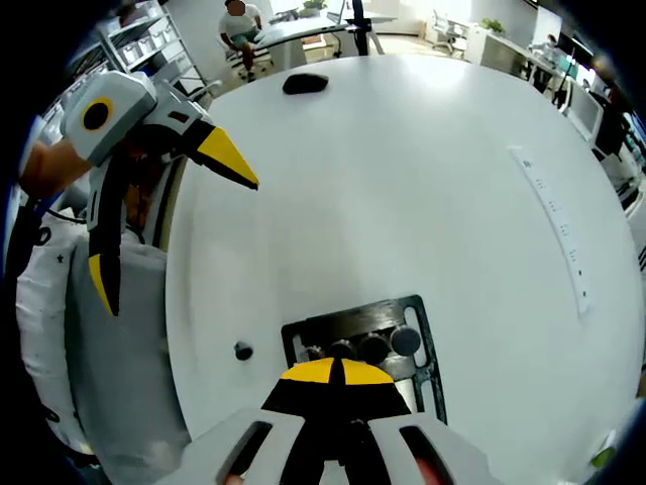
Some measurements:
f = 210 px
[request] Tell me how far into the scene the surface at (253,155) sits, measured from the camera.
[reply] 287 mm.
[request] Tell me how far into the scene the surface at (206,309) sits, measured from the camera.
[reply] 218 mm.
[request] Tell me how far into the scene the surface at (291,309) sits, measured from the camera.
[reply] 206 mm.
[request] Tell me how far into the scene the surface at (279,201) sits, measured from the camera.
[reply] 249 mm.
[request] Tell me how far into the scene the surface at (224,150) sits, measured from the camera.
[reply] 117 mm.
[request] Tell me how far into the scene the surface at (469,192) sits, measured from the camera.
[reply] 220 mm.
